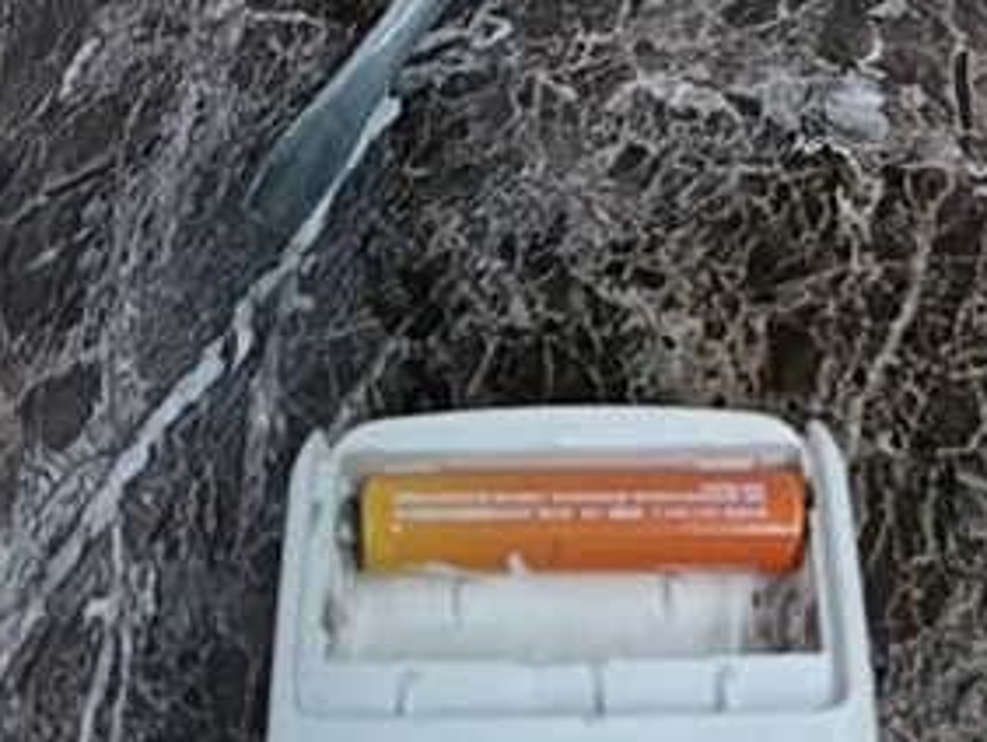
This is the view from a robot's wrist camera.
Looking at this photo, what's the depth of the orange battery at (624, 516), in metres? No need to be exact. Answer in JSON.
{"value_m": 0.11}
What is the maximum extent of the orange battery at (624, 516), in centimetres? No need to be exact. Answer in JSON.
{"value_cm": 4}
